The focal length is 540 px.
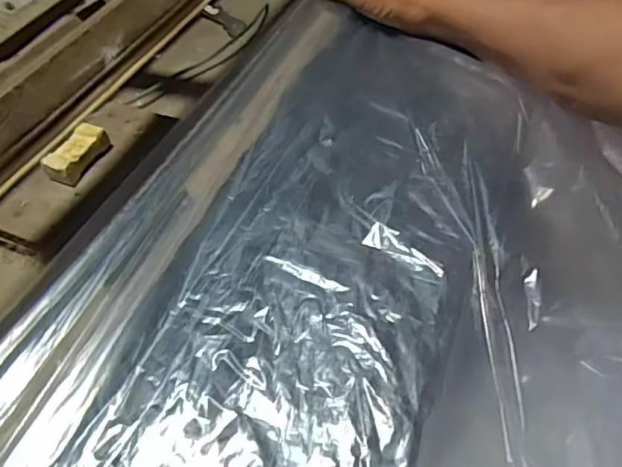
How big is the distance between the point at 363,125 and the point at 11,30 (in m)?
0.316

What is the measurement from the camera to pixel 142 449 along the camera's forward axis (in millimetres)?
282

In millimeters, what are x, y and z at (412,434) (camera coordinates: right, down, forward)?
(53, 104, 278)

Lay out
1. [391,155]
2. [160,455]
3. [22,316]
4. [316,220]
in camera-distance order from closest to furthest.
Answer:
[160,455] → [22,316] → [316,220] → [391,155]

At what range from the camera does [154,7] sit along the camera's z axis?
35.8 cm

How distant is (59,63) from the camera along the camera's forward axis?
307mm

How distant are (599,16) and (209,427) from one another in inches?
14.83

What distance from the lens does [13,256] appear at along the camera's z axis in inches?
14.80

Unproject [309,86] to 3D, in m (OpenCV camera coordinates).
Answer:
(-0.002, -0.129, 0.470)

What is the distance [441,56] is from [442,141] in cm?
10.6

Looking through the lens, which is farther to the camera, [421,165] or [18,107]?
[421,165]

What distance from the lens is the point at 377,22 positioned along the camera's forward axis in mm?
516

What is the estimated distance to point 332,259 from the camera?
35.0 centimetres

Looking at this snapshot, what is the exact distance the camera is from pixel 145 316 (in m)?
0.333

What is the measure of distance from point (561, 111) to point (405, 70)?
13.5 cm

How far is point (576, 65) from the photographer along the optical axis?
39.3 cm

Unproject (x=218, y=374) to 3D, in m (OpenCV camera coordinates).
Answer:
(-0.053, 0.081, 0.307)

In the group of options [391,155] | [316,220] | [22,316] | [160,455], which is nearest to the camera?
[160,455]

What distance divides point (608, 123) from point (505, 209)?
0.318 ft

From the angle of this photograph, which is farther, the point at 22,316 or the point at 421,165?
the point at 421,165

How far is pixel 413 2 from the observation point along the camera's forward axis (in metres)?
0.477

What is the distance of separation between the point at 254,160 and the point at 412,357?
0.195 metres

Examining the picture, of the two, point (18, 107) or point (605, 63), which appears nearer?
point (18, 107)
